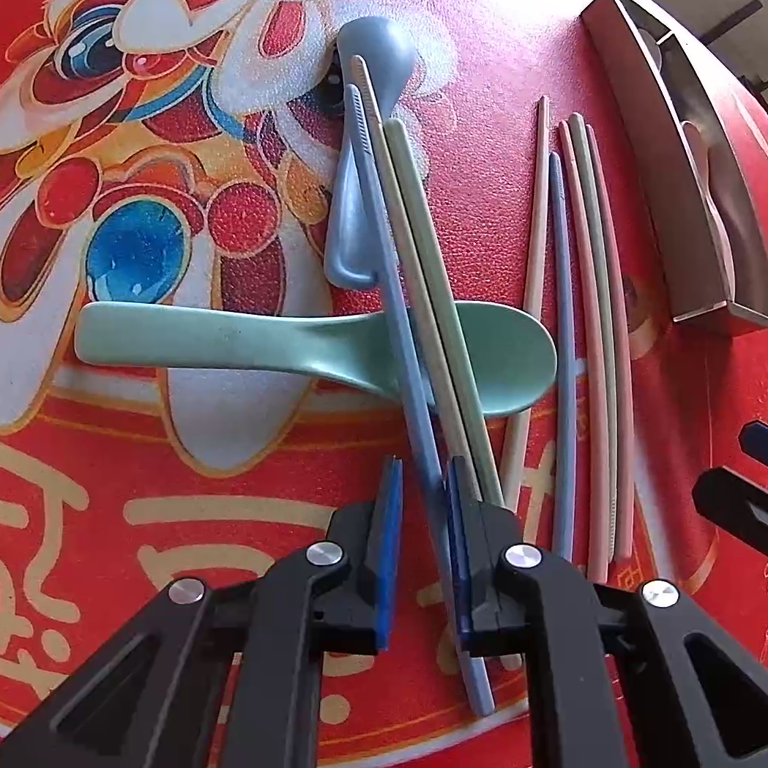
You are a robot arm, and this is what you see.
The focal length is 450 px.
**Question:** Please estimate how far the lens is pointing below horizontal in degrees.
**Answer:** 68

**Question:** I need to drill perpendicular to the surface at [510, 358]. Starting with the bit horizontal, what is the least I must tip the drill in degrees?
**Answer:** 75

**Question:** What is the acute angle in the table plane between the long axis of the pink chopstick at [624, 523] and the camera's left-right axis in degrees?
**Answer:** 87

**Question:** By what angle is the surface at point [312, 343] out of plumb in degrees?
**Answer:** 79

